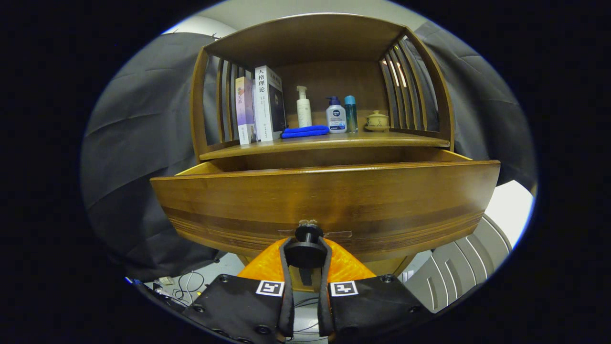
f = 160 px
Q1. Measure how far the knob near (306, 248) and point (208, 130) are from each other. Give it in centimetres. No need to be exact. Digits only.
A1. 94

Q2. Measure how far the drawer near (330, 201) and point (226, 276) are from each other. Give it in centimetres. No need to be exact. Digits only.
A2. 10

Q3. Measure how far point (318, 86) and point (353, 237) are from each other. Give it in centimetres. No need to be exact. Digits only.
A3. 60

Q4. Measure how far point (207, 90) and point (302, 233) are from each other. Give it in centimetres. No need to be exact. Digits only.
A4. 112

